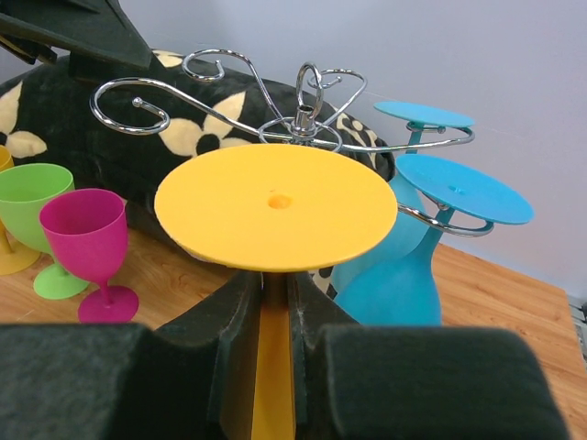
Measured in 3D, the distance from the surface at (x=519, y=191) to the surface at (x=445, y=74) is 23.9 centimeters.
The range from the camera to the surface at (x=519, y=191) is 61.1 centimeters.
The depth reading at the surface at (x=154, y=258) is 56.7 centimeters.
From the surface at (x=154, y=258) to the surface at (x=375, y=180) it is 51.3 centimeters.
